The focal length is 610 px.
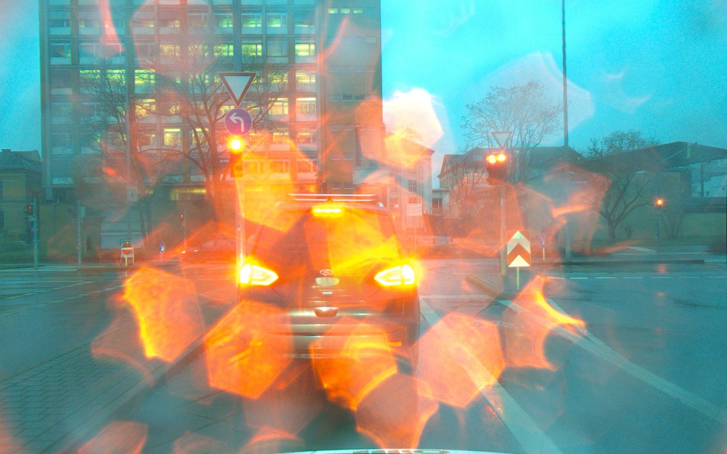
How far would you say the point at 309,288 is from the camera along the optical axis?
18.1 ft

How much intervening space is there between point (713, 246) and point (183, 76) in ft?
116

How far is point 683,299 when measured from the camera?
1232 cm

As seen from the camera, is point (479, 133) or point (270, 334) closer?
point (270, 334)

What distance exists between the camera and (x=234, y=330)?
215 inches

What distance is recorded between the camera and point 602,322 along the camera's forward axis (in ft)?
41.8

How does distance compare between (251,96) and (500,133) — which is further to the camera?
(500,133)

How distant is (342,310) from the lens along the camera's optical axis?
5.47 m

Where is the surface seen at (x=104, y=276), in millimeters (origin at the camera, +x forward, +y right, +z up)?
(28620, -12413, -2365)

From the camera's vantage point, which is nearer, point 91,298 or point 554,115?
point 554,115

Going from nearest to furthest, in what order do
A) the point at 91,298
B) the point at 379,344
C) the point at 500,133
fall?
the point at 379,344 < the point at 500,133 < the point at 91,298

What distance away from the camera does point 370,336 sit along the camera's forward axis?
5.48 meters

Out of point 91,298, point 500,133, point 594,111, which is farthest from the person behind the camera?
point 91,298

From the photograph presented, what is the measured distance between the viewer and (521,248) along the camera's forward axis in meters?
13.3

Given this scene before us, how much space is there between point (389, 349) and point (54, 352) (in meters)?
4.40

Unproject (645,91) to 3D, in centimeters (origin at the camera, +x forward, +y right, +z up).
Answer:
(1244, 562, 256)

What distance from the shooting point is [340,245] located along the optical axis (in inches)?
218

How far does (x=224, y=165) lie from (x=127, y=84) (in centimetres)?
250

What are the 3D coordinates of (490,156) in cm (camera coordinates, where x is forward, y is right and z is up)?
(1334, 264, 140)

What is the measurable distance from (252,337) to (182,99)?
28.9ft

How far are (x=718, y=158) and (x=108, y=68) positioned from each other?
80.9 metres

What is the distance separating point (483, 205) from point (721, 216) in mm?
52101

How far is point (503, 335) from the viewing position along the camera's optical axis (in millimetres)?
13108
